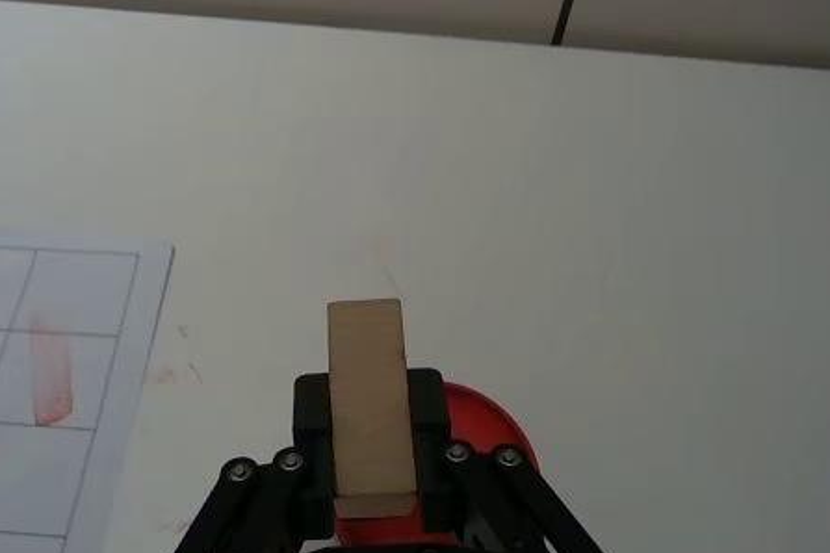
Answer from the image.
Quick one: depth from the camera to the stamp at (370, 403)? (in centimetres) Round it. In this image, the depth of the stamp at (370, 403) is roughly 16 cm.
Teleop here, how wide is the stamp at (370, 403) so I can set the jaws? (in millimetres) A grasp on the stamp at (370, 403) requires a jaw opening of about 17 mm.
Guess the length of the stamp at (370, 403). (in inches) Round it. At its longest, the stamp at (370, 403) measures roughly 2 in.
